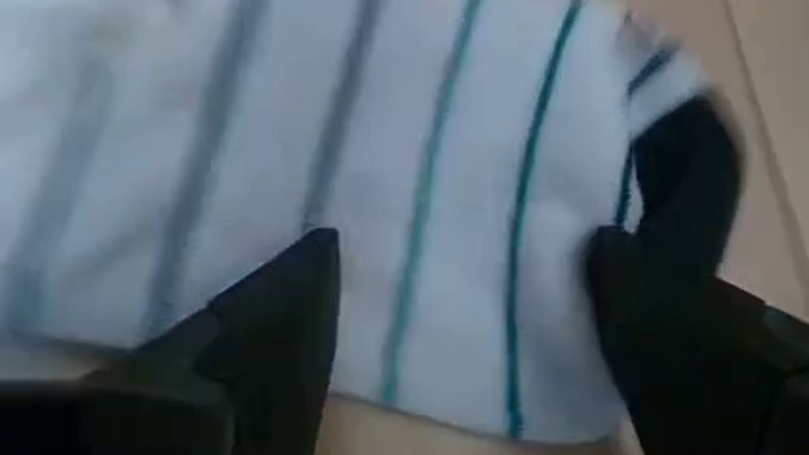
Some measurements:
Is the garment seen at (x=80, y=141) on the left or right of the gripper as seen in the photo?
That's left.
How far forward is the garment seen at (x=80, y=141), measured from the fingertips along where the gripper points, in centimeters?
Looks like 0.9 cm.
